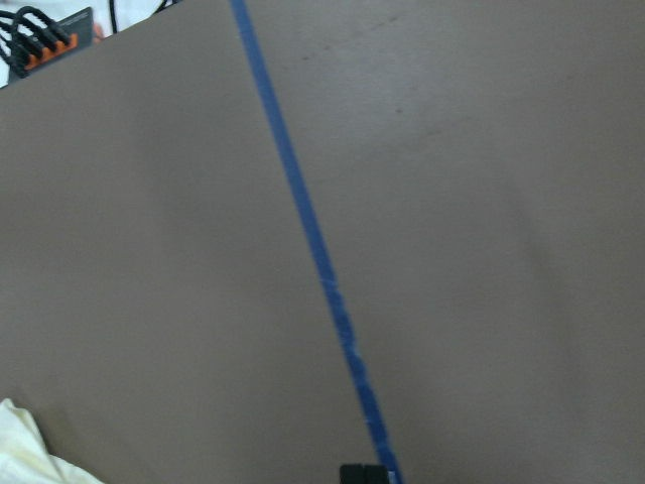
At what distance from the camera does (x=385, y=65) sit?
0.983 feet

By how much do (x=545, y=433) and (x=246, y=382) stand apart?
178 millimetres

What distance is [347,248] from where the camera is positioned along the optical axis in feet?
0.959

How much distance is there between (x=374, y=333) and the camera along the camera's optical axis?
0.932 ft

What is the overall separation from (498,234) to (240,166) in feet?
0.555

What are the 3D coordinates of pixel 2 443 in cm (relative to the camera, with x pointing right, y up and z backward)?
(-22.2, -14.0, -32.0)

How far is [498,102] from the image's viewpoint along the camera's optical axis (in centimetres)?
28.4

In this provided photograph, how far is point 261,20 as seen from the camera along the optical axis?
31.9cm

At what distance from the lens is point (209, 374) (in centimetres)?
30.0

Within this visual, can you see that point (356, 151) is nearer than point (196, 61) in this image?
Yes

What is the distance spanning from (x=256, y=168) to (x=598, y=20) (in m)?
0.228

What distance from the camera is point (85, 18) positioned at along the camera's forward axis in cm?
41.5

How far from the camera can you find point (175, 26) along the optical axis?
0.330 m

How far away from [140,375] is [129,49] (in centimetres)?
22.9

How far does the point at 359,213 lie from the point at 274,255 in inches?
2.40

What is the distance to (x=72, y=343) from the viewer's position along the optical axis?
32.0 centimetres

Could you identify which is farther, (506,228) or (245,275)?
(245,275)

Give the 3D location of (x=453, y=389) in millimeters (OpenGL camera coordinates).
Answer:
(76, -87, -273)

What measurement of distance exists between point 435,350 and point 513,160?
122 mm

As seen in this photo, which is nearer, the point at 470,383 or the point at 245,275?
the point at 470,383

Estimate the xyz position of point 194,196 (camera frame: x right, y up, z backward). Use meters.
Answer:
(-0.088, 0.030, -0.315)
